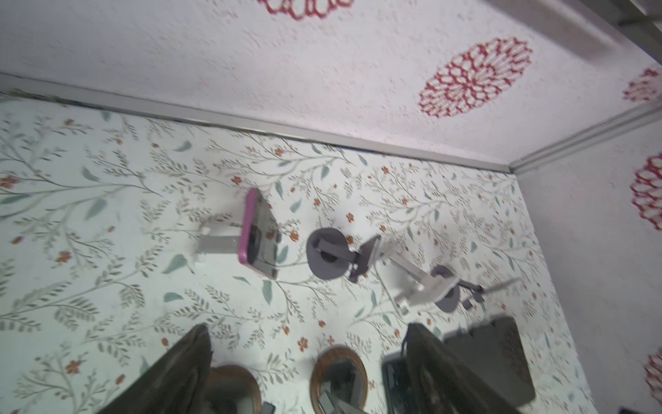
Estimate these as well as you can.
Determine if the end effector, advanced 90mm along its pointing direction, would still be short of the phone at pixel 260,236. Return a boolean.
True

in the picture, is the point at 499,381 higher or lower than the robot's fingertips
Lower

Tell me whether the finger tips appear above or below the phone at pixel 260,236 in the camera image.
Below

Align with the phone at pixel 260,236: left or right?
left

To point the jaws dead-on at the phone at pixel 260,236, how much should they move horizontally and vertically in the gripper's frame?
Left: 52mm and down: 52mm

